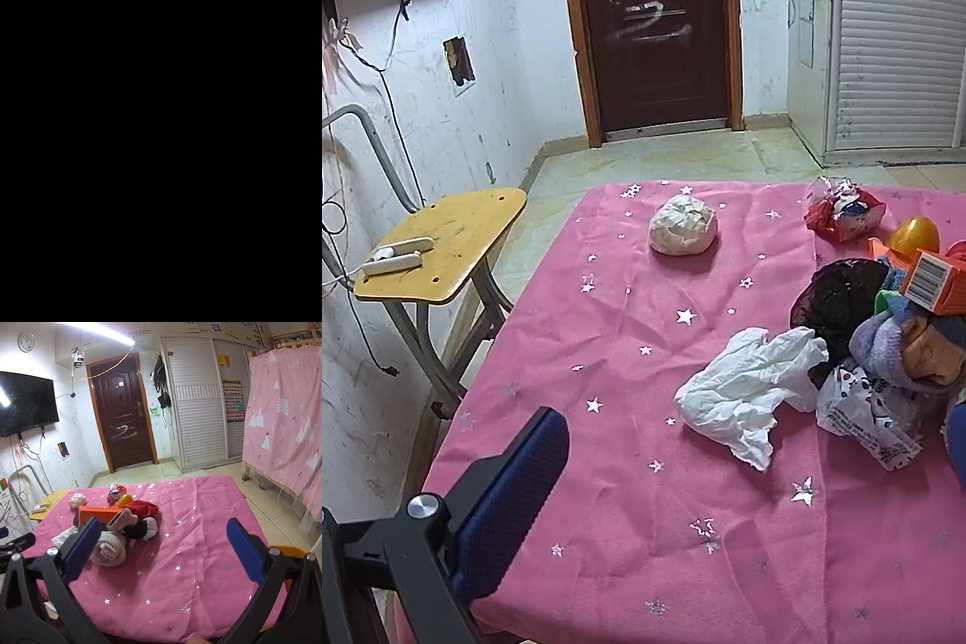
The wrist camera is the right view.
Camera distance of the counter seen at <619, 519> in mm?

Around 210 mm.

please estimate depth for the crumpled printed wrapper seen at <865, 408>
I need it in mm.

Roughly 189 mm.

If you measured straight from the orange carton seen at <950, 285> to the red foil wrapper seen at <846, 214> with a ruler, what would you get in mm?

173 mm or so.

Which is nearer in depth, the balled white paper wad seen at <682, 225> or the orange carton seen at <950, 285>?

The orange carton is nearer.

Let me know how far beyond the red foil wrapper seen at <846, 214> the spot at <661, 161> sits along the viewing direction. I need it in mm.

Close to 1926 mm.

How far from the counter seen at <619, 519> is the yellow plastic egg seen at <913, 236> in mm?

Straight line: 267 mm.

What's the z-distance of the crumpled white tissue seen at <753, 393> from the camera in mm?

About 235 mm from the camera.

